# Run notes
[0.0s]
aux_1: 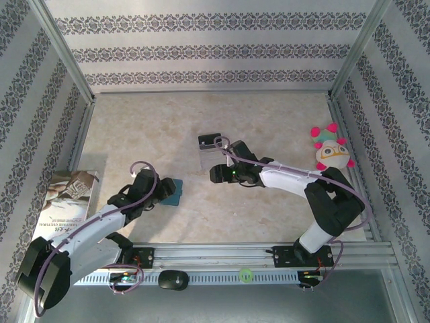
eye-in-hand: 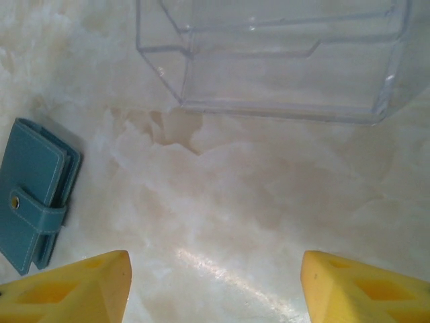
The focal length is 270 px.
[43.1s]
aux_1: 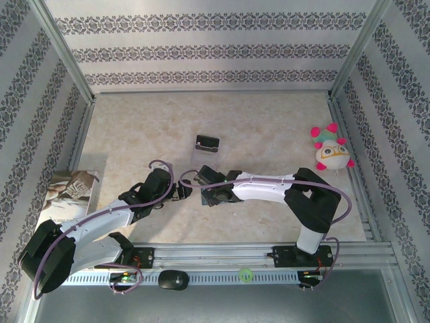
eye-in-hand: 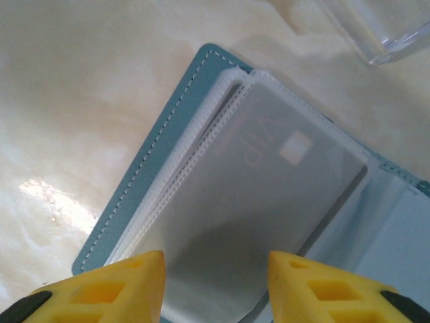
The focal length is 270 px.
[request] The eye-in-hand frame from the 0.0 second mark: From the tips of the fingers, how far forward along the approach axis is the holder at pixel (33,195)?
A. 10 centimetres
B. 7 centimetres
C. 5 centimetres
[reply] A
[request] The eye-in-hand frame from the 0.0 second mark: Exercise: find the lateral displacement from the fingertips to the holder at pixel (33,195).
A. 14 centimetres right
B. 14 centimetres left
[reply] B
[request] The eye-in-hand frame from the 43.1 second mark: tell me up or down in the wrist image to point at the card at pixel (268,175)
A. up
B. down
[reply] A
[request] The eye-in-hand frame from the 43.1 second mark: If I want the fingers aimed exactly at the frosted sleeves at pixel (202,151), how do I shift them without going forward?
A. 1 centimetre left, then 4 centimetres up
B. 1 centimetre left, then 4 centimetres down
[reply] A
